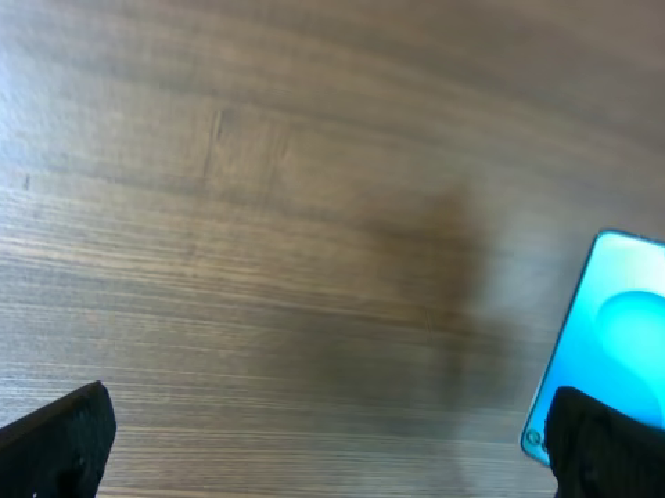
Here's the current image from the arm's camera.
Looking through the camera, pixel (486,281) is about 30.1 centimeters away.
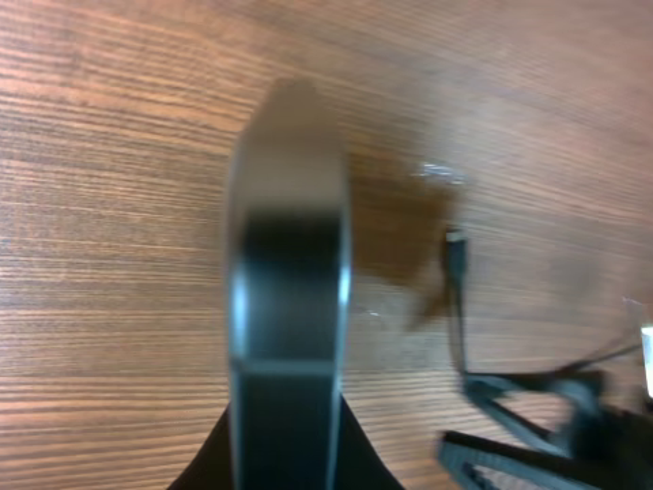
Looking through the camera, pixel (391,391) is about 30.5 centimeters away.
